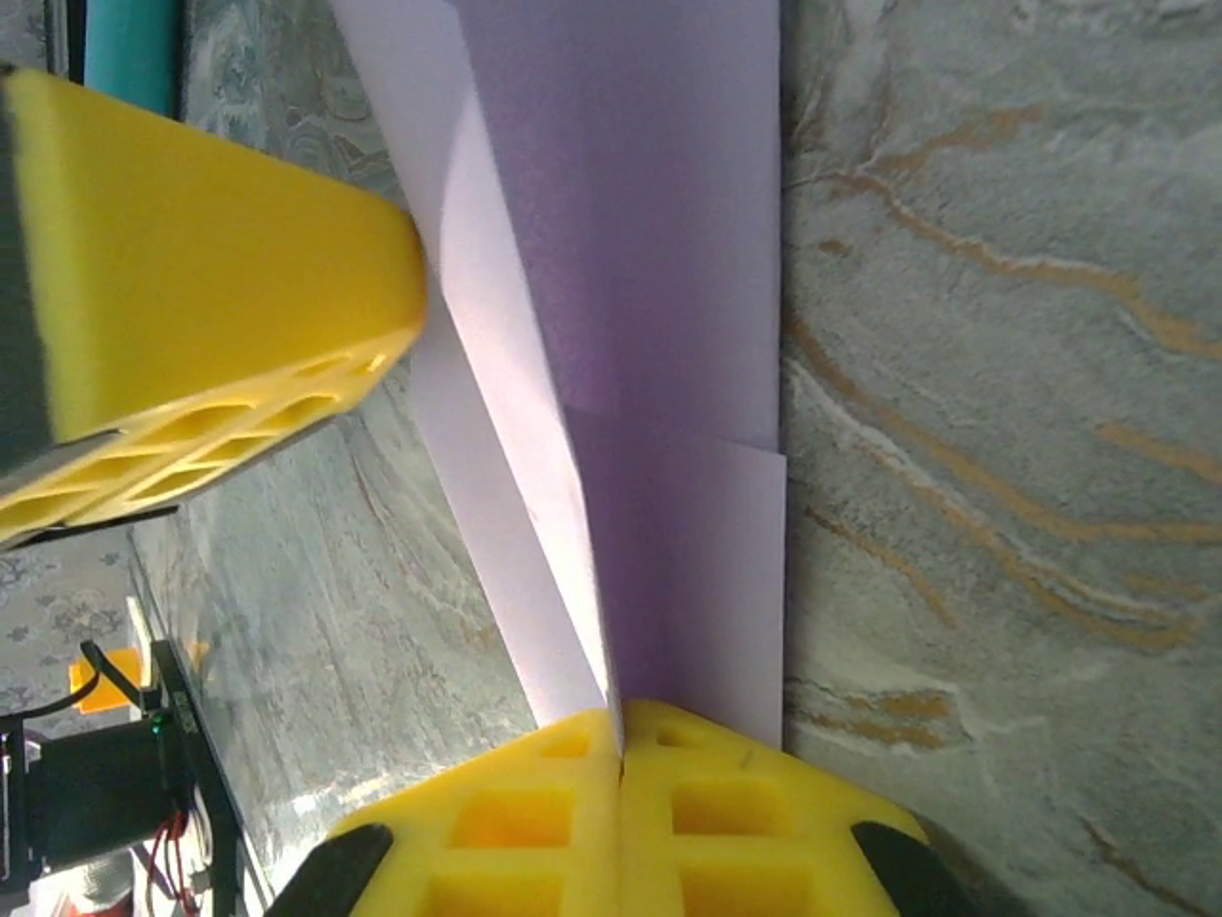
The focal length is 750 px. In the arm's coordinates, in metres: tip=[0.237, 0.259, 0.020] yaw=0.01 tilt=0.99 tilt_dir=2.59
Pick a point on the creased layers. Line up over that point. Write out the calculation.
Creased layers: at (650, 287)
Spot straight below the gripper: (668, 728)
Error right in the image: about 0.007 m, ignoring height (the point only appears left of the landing spot because of the viewpoint)
Error up in the image: about 0.056 m
Image right, in the arm's axes = (cos(yaw), sin(yaw)) = (cos(0.01), sin(0.01)) = (1.000, 0.010)
Image up, in the arm's axes = (-sin(yaw), cos(yaw)) = (-0.010, 1.000)
Move = error right * image right + error up * image up = 0.007 * (1.000, 0.010) + 0.056 * (-0.010, 1.000) = (0.006, 0.056) m
Target = tip + move = (0.237, 0.259) + (0.006, 0.056) = (0.243, 0.315) m
Distance to move = sqrt(0.006^2 + 0.056^2) = 0.056 m
Lined up before the move (within 0.02 m)? 0.056 >= 0.02, so no
